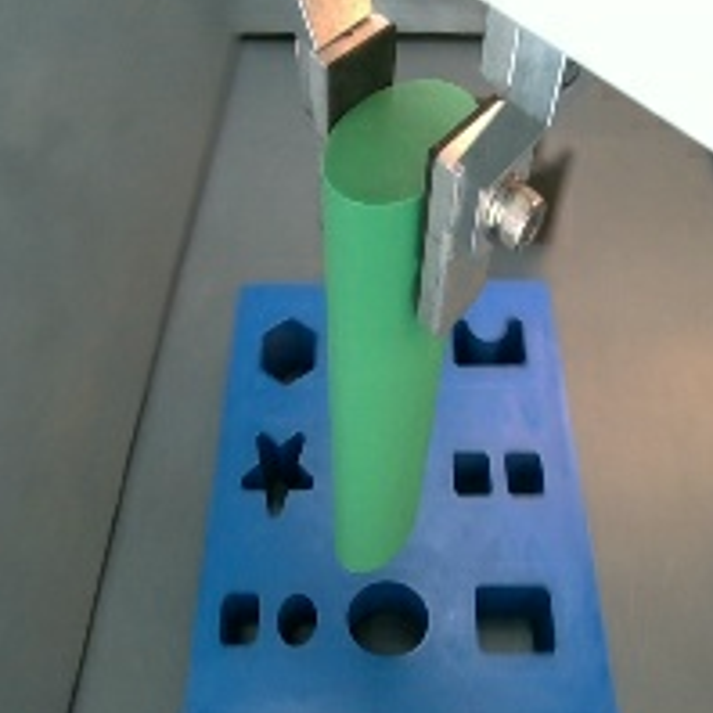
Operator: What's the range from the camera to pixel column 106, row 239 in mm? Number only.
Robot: 449
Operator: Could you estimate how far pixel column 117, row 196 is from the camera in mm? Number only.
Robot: 466
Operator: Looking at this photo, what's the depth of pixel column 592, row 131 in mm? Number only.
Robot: 558
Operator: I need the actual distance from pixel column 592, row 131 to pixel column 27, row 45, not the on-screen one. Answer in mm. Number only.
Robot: 507
